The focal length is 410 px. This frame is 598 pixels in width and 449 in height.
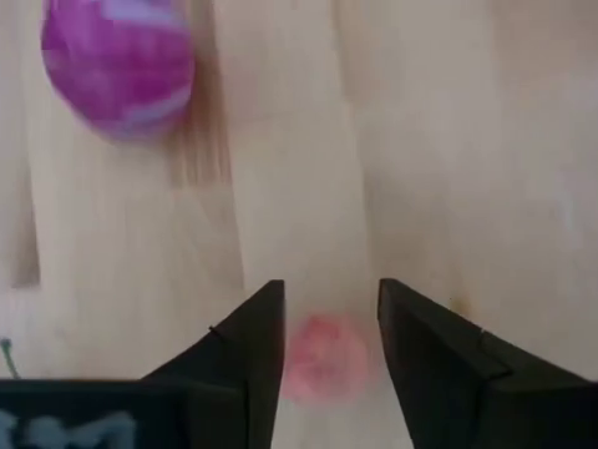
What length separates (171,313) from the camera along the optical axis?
155 millimetres

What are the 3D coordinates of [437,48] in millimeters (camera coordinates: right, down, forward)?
(46, -58, 133)

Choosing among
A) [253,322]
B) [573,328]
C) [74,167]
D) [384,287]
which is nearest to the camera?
[253,322]

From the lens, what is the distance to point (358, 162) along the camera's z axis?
13.9 cm

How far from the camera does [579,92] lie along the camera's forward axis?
123 millimetres

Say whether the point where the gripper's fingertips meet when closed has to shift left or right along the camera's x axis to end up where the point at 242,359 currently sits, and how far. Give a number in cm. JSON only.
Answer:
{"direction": "left", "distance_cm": 1.7}

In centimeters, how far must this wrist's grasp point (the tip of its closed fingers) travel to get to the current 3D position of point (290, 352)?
4.5

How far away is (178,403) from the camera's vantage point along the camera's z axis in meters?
0.035

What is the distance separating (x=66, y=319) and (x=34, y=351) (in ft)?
0.074

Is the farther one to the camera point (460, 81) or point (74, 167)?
point (74, 167)

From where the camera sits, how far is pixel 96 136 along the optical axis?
6.47 inches

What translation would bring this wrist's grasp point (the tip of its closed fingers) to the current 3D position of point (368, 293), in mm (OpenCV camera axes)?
(15, 5, 28)

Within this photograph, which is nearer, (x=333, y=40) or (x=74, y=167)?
(x=333, y=40)

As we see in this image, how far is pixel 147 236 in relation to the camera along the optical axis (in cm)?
15.8

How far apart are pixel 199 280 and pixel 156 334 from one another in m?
0.029

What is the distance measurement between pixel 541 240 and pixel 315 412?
93 millimetres

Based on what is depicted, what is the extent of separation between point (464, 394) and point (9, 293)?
0.626ft

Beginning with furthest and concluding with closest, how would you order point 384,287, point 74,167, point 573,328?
point 74,167, point 573,328, point 384,287

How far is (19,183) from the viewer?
6.84 inches

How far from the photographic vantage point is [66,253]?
0.549ft

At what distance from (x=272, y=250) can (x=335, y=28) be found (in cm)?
8.1

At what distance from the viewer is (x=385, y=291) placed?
0.098m

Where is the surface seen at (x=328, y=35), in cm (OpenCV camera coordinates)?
(1.0, -6.6, 14.2)

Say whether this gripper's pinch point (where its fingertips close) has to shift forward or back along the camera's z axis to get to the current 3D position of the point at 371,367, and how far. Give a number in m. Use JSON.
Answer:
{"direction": "forward", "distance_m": 0.027}

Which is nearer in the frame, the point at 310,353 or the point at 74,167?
the point at 310,353

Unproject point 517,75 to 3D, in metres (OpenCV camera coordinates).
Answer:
(0.069, -0.047, 0.127)

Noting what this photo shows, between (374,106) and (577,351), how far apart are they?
0.324 ft
